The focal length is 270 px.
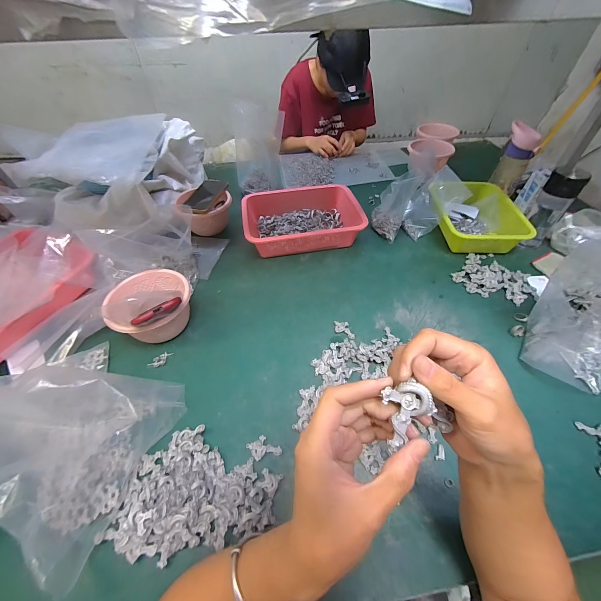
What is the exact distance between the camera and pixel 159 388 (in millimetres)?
469

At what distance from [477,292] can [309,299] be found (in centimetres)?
37.1

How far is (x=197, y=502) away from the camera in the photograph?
13.58 inches

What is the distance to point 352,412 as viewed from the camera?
188 millimetres

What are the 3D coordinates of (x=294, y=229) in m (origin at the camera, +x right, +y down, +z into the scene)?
(-0.015, -0.196, 0.755)

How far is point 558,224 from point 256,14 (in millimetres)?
822

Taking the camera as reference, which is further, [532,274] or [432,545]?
[532,274]

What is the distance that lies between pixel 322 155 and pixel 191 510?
3.667 ft

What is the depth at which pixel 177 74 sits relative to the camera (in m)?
1.57

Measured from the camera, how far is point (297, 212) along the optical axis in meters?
0.80

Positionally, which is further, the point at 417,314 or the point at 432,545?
the point at 417,314

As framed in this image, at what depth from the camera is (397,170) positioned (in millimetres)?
1017

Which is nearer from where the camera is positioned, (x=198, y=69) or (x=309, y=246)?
(x=309, y=246)

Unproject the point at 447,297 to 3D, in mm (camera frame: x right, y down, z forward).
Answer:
(321, -6, 598)

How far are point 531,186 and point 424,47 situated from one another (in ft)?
5.11

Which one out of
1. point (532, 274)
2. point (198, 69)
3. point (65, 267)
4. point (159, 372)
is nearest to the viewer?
point (159, 372)

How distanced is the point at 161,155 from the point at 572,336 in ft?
3.26

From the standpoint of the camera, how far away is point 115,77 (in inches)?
64.82

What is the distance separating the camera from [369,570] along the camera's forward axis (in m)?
0.33

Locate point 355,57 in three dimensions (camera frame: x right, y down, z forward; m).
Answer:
(0.173, -0.758, 0.854)

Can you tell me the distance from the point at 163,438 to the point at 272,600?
0.988 feet

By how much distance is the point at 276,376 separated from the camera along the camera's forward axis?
1.604 ft

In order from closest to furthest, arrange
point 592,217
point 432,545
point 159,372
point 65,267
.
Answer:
point 432,545, point 159,372, point 65,267, point 592,217
